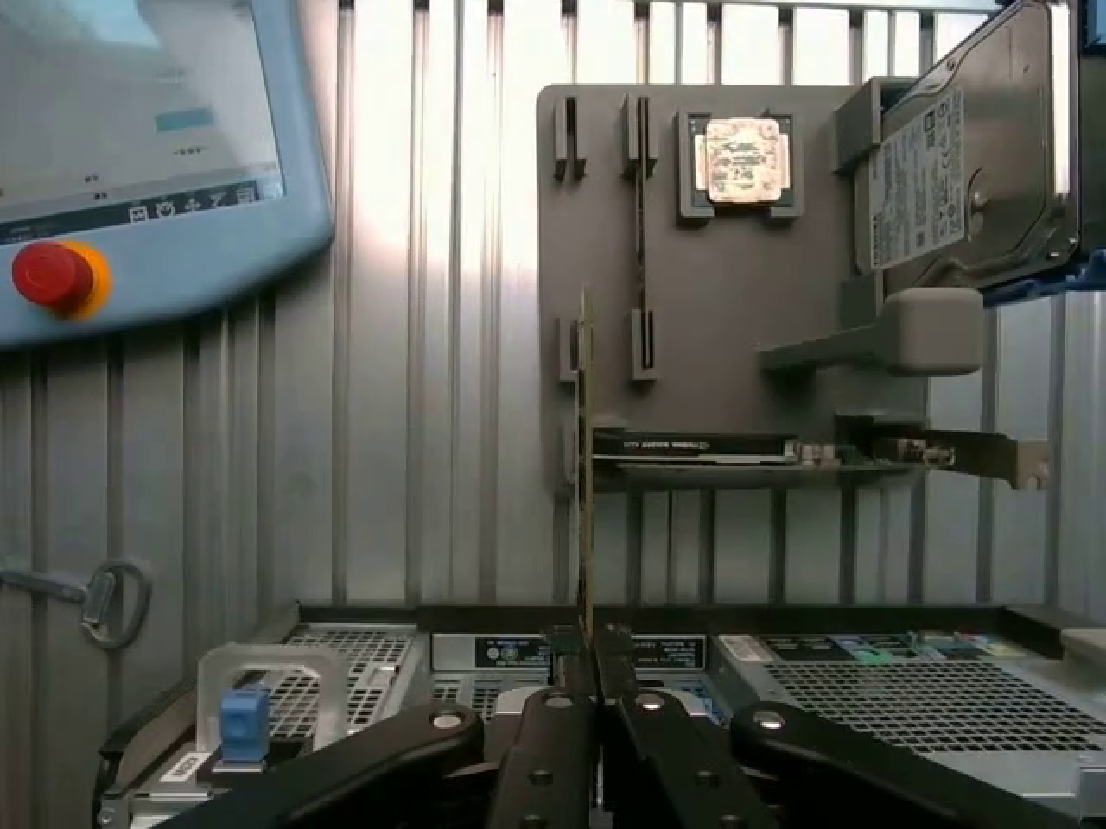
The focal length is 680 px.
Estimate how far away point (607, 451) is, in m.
0.29
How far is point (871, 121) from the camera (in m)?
0.33
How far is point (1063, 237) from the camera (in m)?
0.22
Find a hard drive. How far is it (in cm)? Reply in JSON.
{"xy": [965, 199], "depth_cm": 26.8}
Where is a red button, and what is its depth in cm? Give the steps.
Pixel: (52, 275)
Endpoints: (42, 304), (63, 246)
Size in the image = sqrt((63 - 42)**2 + (304 - 246)**2) = 62 px
True size ~ 2.8 cm
Depth = focal length * true size / size in the image = 680 * 2.8 / 62 = 30.7 cm
